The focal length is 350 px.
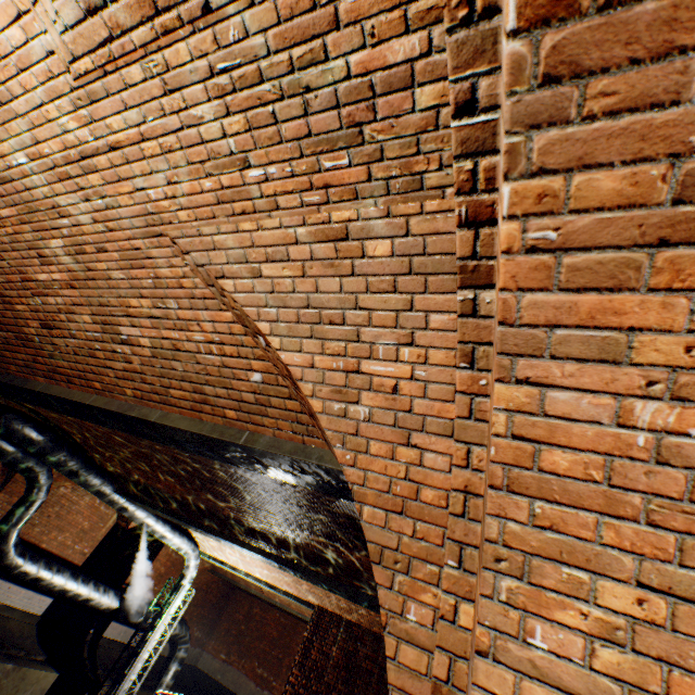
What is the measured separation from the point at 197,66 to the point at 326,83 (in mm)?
621

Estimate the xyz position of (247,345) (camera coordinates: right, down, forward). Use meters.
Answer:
(-0.77, -0.01, 2.67)

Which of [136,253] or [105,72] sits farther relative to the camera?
[136,253]

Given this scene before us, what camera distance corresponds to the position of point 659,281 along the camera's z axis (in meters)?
0.69

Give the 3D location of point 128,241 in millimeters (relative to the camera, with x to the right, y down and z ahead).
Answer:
(-1604, -776, 2547)

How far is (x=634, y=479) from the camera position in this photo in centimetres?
85

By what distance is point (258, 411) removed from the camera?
303cm

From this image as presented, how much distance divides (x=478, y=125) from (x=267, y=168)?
3.82ft

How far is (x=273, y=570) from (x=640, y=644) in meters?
12.3

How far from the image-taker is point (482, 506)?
1264 millimetres

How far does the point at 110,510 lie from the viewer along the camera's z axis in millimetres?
14055

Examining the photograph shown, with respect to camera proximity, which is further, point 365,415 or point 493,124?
point 365,415

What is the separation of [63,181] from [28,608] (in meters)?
16.5

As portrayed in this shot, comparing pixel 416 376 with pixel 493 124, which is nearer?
pixel 493 124

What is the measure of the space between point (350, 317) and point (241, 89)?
1.16 m

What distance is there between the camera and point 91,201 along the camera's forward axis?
95.0 inches

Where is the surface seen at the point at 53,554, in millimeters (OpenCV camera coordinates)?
(-10487, 7386, 12406)

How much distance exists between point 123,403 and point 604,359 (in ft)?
15.3

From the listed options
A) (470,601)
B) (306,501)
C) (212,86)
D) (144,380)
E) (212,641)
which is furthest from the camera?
(212,641)

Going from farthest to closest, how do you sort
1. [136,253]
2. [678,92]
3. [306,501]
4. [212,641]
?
[212,641]
[306,501]
[136,253]
[678,92]

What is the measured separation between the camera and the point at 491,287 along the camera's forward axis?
111 cm

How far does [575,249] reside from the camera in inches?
28.4

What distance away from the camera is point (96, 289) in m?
3.14
